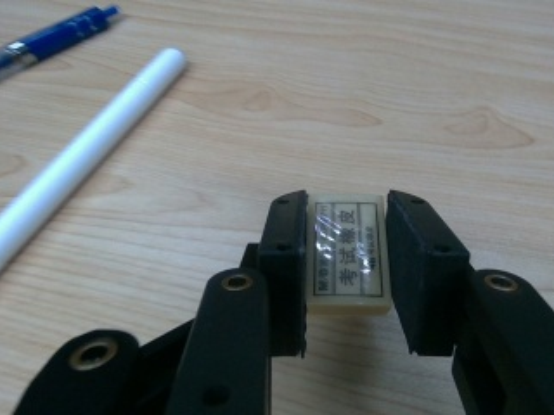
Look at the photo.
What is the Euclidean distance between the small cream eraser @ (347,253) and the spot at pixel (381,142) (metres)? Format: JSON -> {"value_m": 0.083}
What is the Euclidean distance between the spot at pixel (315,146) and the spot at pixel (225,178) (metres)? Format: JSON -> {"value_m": 0.041}
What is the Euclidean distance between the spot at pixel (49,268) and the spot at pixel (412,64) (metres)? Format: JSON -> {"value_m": 0.185}
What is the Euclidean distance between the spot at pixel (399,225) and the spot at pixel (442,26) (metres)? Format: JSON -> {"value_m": 0.167}
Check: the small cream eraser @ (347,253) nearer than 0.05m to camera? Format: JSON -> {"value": false}
